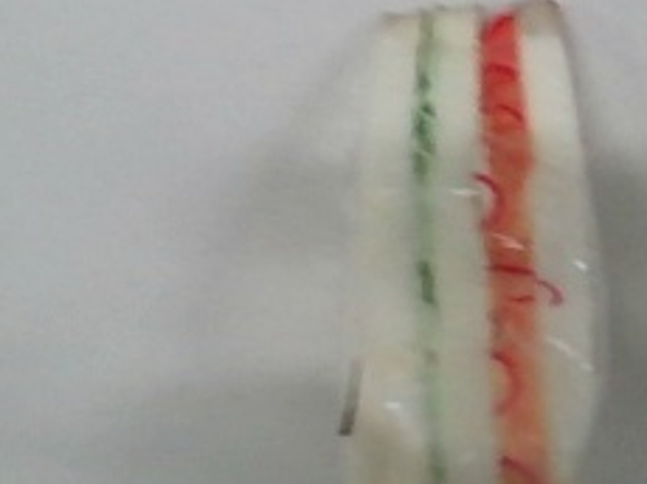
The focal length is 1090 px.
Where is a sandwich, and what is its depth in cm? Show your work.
Location: (468, 353)
Endpoints: (352, 315), (602, 327)
Size in pixels = √((602 - 352)² + (327 - 315)²) = 250 px
Actual size ≈ 5.6 cm
Depth = focal length · actual size / size in pixels = 1090 · 5.6 / 250 = 24.4 cm
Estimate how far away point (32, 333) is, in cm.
31.7
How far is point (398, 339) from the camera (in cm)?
23.8
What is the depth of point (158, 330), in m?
0.313
